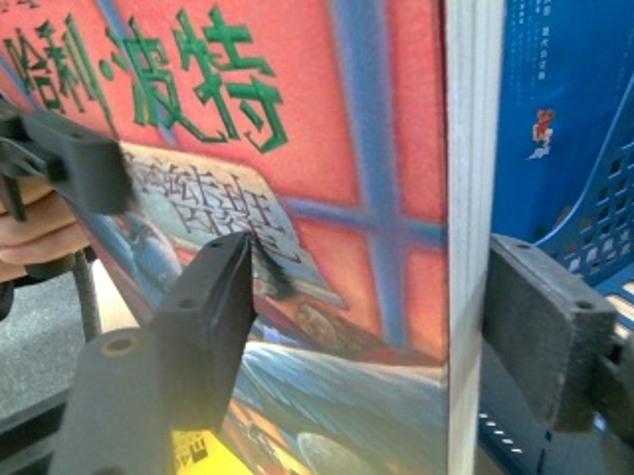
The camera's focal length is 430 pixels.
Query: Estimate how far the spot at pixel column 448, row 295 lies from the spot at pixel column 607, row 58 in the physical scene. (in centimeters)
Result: 28.8 centimeters or so.
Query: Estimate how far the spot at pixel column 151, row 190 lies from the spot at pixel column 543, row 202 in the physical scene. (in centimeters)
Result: 28.8 centimeters or so.
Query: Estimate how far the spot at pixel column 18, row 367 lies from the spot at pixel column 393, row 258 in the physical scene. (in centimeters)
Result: 167.0 centimeters or so.
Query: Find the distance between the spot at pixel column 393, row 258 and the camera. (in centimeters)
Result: The camera is 8.6 centimeters from the spot at pixel column 393, row 258.
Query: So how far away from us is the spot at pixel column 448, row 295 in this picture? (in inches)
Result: Estimated at 3.3 inches.
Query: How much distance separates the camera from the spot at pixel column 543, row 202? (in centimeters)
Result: It's roughly 31.7 centimeters from the lens.
